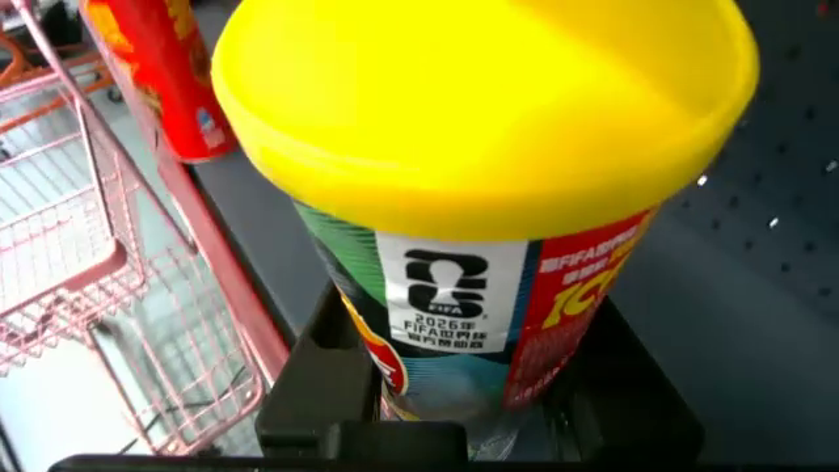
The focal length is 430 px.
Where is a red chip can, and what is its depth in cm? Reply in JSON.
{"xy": [147, 30], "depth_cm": 29.3}
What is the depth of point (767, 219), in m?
0.293
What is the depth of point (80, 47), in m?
2.243
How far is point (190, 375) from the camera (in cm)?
116.7
